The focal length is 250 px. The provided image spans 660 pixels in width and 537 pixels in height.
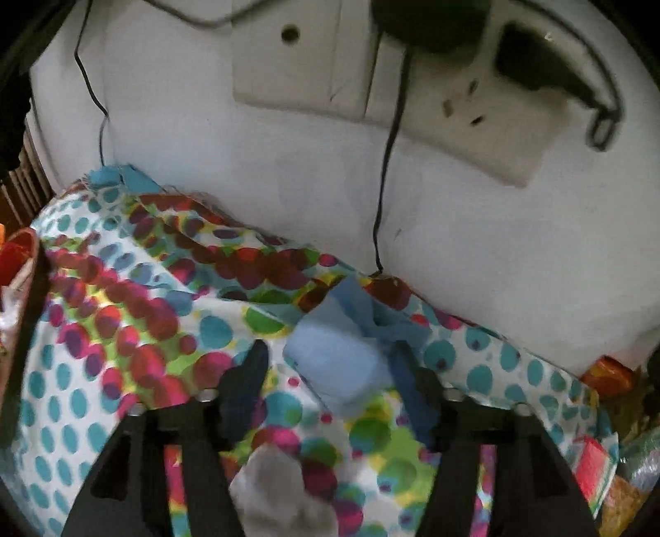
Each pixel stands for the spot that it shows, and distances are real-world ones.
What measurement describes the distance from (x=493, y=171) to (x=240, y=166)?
0.17 m

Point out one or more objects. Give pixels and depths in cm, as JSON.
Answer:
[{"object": "light blue roll", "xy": [338, 364], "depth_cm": 11.6}]

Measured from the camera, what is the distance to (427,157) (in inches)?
4.40

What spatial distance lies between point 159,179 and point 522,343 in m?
0.40

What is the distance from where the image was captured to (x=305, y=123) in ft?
0.41

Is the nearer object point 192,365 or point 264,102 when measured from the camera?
point 264,102

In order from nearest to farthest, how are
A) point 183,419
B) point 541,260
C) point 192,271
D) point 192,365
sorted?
point 183,419 < point 541,260 < point 192,365 < point 192,271

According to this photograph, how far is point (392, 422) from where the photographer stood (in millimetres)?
135

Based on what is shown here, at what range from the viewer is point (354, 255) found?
18.8 centimetres

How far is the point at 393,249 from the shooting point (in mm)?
167

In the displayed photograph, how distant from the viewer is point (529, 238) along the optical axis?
111 mm

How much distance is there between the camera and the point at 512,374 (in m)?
0.15

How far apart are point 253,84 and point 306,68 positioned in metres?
0.04

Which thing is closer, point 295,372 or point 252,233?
point 295,372

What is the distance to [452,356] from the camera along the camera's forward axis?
157mm

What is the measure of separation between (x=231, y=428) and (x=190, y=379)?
0.328 ft

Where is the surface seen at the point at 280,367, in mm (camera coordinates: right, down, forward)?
(-30, 55, 151)

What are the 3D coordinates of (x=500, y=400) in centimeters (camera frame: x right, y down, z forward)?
(12.5, 8.7, 13.9)
